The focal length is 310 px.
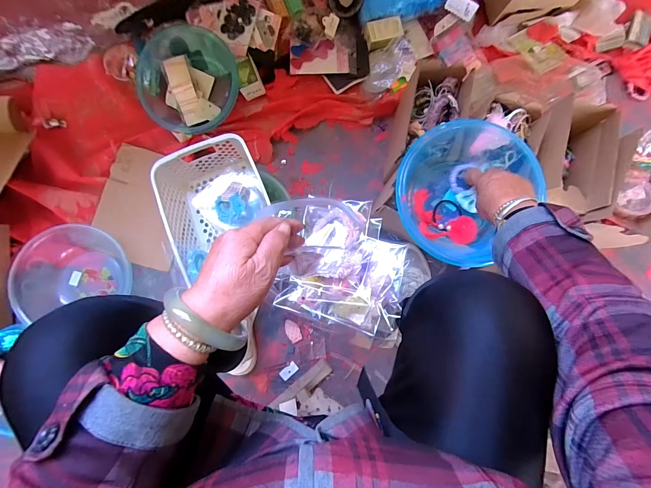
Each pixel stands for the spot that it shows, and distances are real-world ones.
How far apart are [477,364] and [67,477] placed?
323 millimetres

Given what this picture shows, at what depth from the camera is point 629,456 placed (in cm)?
17.7

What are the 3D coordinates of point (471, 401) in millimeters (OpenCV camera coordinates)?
(131, 142, 276)

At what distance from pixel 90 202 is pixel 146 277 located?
8.61 inches

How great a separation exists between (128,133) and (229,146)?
32.8 cm

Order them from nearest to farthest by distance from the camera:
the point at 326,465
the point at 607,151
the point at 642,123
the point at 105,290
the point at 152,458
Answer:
the point at 326,465
the point at 152,458
the point at 607,151
the point at 105,290
the point at 642,123

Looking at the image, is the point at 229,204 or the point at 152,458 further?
the point at 229,204

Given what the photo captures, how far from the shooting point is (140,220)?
2.401ft

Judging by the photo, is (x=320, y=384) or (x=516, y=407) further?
(x=320, y=384)

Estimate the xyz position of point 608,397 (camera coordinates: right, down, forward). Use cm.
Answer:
(19.3, 10.4, 20.8)

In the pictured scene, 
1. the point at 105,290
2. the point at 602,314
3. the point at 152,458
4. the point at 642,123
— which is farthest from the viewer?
the point at 642,123

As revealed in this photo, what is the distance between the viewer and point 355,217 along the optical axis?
495 mm

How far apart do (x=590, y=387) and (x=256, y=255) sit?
27.2cm

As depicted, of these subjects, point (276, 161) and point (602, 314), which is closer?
point (602, 314)

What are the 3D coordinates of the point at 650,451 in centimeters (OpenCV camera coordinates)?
(18.4, 11.8, 17.3)

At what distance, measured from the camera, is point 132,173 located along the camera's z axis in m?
0.722

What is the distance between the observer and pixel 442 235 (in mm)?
529

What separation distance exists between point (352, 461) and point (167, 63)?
815 mm

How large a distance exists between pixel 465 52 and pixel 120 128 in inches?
33.39

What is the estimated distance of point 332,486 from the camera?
19.6 centimetres

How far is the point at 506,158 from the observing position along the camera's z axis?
1.877ft

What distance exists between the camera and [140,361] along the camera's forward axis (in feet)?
0.717

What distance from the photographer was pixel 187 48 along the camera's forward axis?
71.7 cm
